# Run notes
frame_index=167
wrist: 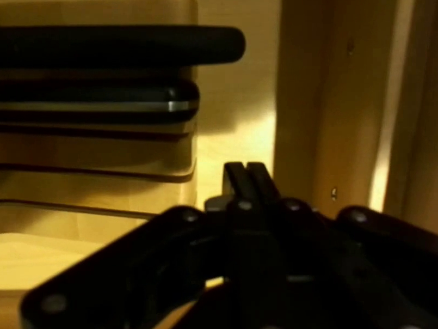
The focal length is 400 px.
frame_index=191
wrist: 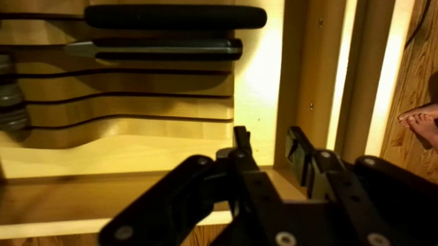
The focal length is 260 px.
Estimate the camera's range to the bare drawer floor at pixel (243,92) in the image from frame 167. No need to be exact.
23 cm
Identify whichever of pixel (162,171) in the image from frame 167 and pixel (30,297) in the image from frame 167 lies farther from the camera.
pixel (162,171) in the image from frame 167
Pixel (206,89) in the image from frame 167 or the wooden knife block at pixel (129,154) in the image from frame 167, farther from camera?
pixel (206,89) in the image from frame 167
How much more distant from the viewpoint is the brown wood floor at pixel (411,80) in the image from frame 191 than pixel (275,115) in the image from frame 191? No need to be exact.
81 cm
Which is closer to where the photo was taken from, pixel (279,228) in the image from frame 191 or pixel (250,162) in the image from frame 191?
pixel (279,228) in the image from frame 191
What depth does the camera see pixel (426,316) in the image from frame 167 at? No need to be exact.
8 cm
